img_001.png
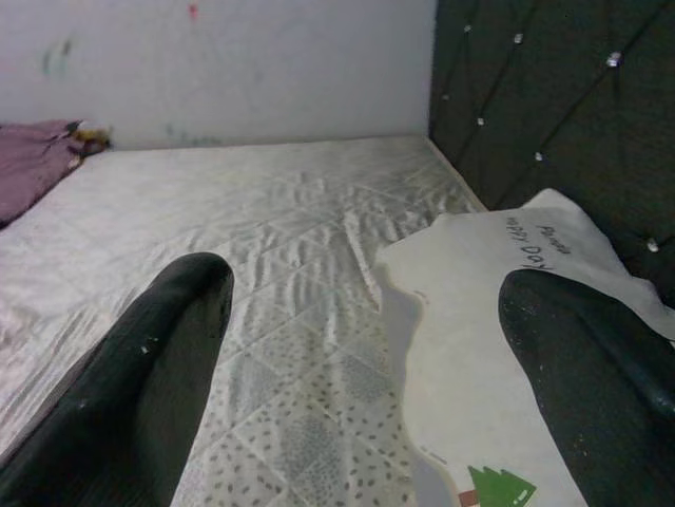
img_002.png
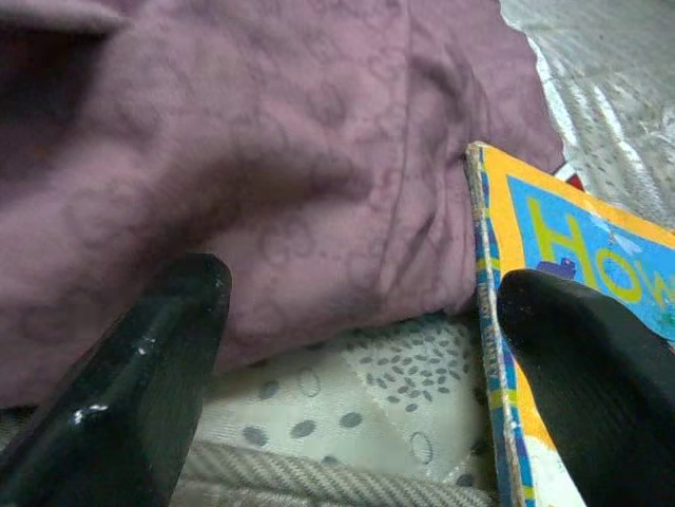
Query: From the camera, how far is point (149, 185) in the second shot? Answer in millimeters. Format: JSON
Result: {"answer_mm": 82}
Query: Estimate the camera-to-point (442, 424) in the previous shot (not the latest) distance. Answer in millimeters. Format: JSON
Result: {"answer_mm": 387}
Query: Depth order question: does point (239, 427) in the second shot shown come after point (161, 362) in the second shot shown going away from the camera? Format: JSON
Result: {"answer": true}
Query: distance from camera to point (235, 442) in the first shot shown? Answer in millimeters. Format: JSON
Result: {"answer_mm": 499}
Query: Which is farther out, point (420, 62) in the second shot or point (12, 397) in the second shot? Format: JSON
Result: {"answer": "point (420, 62) in the second shot"}
